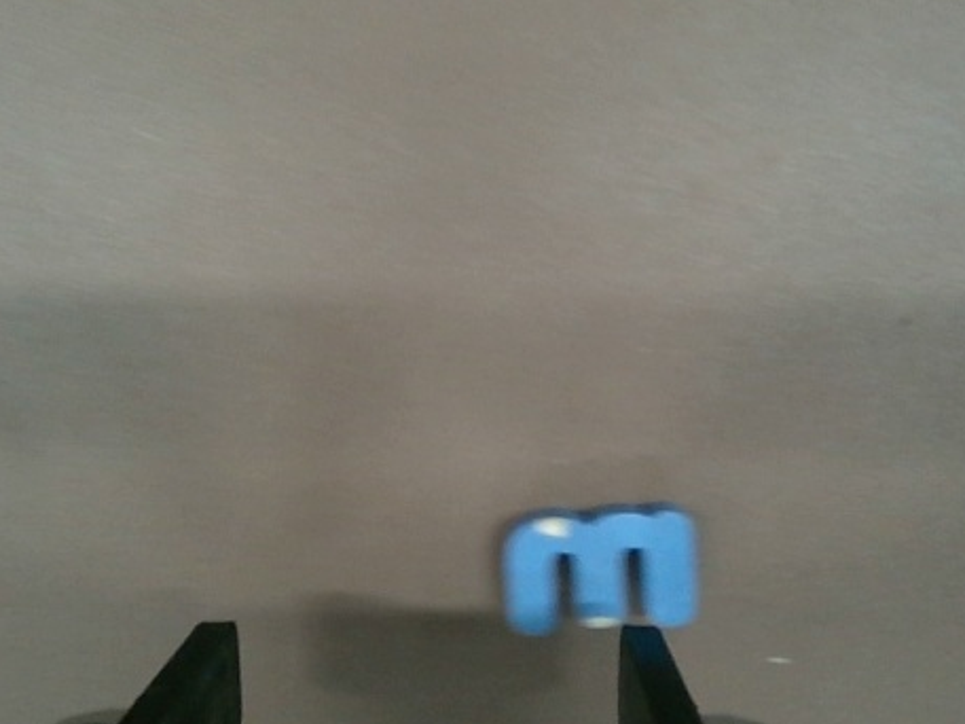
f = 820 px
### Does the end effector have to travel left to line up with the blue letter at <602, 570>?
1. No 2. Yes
1

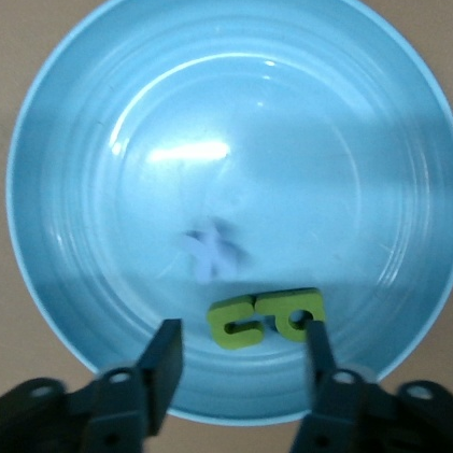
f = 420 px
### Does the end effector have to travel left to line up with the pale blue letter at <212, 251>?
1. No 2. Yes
2

